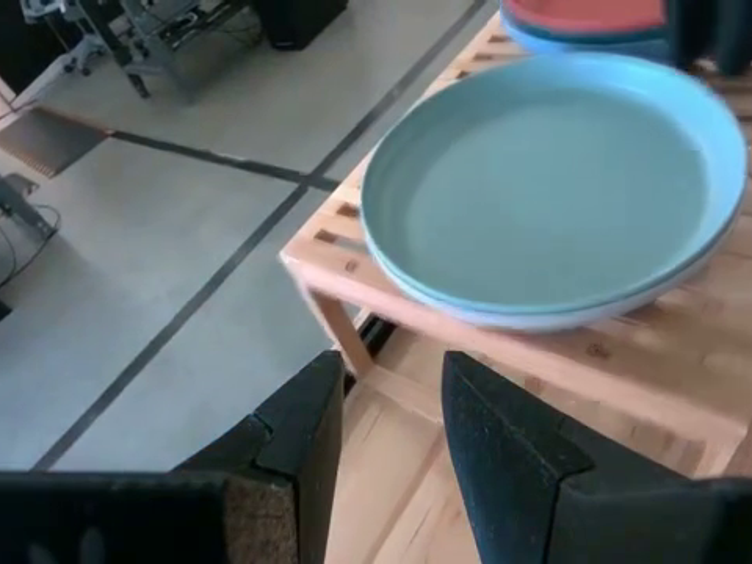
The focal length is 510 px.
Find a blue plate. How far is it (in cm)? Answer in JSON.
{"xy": [556, 177], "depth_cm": 27.7}
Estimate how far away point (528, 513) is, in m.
0.067
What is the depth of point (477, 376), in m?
0.091
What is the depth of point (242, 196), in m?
2.351
